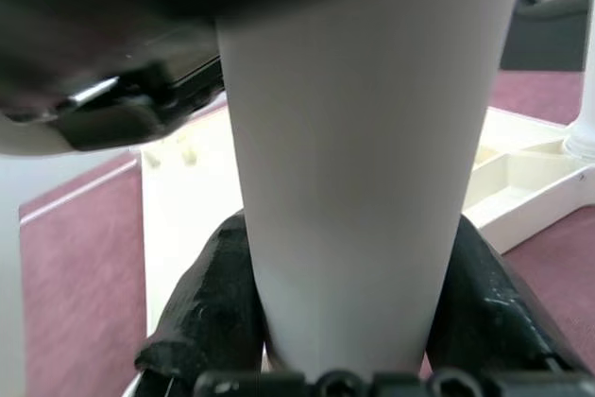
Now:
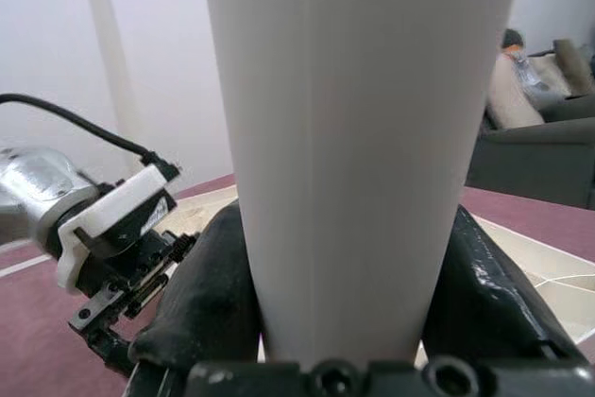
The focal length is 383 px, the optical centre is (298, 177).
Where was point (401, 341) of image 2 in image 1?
on the gripper
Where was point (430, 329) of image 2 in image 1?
on the gripper
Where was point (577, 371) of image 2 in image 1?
on the gripper
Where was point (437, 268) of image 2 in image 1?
on the gripper
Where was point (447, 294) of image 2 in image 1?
on the gripper
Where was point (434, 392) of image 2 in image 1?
on the gripper
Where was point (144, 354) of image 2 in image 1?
on the gripper
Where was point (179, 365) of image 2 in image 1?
on the gripper
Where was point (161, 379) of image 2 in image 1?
on the gripper
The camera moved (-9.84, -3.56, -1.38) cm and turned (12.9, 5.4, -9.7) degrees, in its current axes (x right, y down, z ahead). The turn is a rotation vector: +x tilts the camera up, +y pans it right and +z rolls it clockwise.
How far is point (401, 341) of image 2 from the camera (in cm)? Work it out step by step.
In image 1: it moves with the camera, so can't triangulate
Depth by eye ≈ 6.6 cm
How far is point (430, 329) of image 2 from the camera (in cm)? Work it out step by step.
In image 1: it moves with the camera, so can't triangulate
Depth by eye ≈ 6.7 cm
